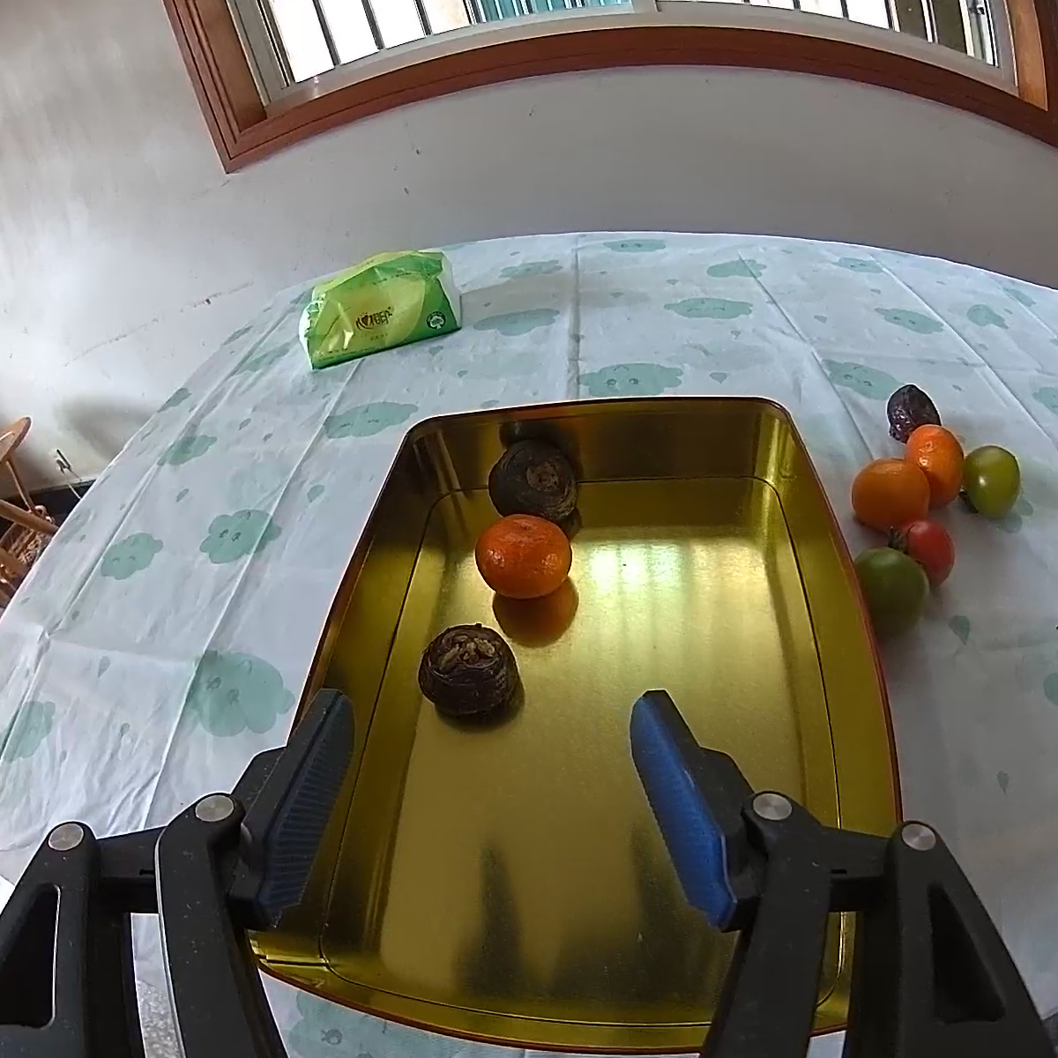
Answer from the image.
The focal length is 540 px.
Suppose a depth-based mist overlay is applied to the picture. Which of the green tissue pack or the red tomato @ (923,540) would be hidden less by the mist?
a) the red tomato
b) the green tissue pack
a
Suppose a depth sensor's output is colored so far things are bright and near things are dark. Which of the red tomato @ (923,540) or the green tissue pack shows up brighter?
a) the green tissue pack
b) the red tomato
a
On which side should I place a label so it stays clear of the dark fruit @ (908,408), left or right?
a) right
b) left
b
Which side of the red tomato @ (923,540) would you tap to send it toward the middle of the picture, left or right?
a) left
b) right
b
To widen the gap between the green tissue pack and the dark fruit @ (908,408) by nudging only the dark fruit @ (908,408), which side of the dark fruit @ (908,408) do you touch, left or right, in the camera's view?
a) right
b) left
b
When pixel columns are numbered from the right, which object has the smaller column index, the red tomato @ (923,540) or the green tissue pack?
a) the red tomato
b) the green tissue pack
a
